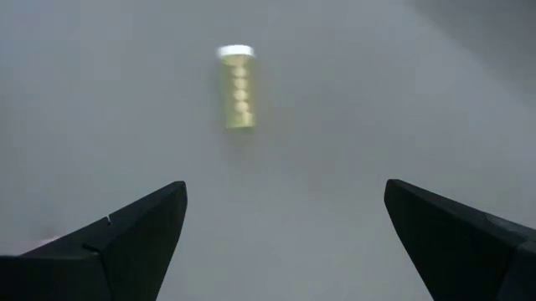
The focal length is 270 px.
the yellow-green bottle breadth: 24 mm
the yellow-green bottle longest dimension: 66 mm
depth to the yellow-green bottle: 223 mm
